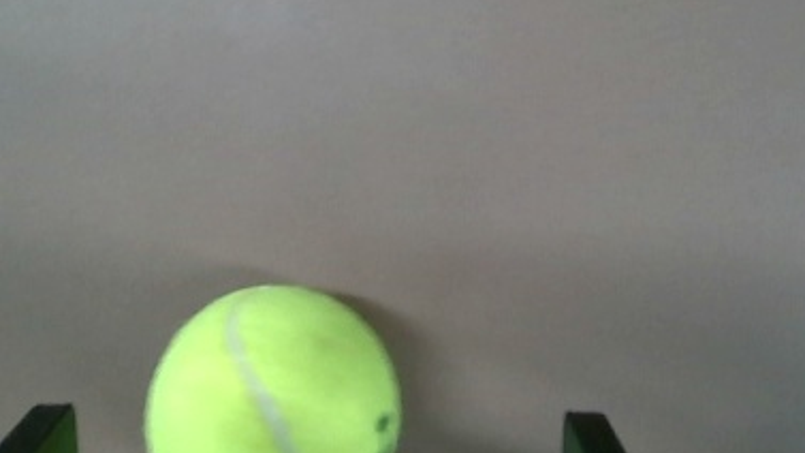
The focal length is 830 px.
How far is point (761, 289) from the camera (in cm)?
23.8
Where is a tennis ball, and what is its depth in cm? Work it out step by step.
Location: (274, 392)
Endpoints: (146, 416), (400, 416)
Span in the image = 400 - 146 = 254 px
Actual span ≈ 6.4 cm
Depth = focal length · actual span / span in the image = 830 · 6.4 / 254 = 20.9 cm
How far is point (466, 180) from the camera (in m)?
0.25
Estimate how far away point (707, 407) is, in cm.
23.9
